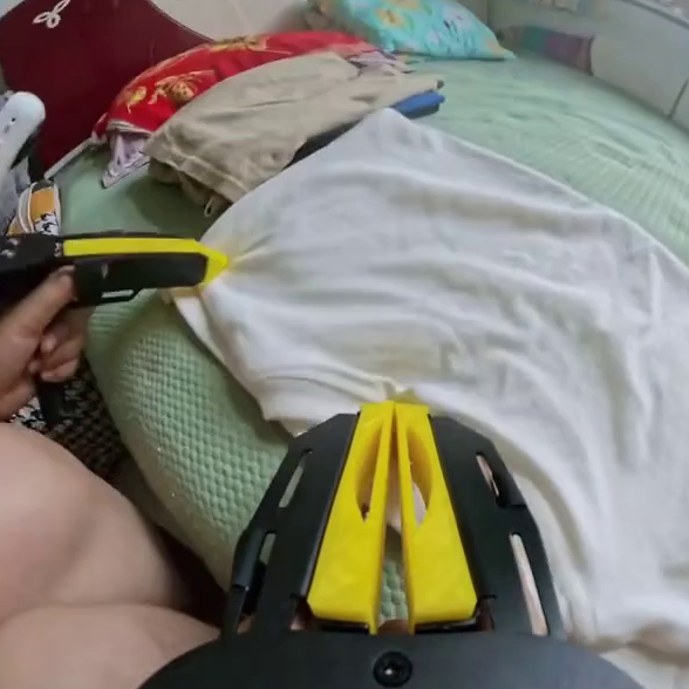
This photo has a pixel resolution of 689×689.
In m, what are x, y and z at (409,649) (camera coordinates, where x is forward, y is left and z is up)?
(0.036, -0.008, -0.048)

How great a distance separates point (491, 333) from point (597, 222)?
0.179 meters

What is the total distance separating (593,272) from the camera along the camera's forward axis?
193mm

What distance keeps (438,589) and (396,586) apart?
0.292 feet

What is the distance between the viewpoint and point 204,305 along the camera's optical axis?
230mm

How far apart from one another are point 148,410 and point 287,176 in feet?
0.703

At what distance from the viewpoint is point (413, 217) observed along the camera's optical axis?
0.234m

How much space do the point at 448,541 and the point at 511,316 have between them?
0.499 feet

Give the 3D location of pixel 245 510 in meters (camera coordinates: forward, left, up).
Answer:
(0.157, 0.056, -0.085)

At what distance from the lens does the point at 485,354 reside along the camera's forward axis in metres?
0.167

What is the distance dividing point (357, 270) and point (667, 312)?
233mm

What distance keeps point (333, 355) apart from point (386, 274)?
2.56 inches

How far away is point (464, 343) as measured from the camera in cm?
17.2

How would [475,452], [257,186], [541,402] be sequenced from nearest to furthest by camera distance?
[475,452]
[541,402]
[257,186]

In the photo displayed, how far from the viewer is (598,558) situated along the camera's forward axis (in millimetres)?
98

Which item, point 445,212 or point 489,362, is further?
point 445,212

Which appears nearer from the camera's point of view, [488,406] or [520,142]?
[488,406]

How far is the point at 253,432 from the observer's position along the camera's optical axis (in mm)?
179

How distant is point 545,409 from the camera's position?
0.146m

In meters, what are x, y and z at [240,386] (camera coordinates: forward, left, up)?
(0.198, 0.064, -0.023)

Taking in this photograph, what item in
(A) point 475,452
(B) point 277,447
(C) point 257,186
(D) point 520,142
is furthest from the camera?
(D) point 520,142

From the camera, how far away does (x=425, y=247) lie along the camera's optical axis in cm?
21.7
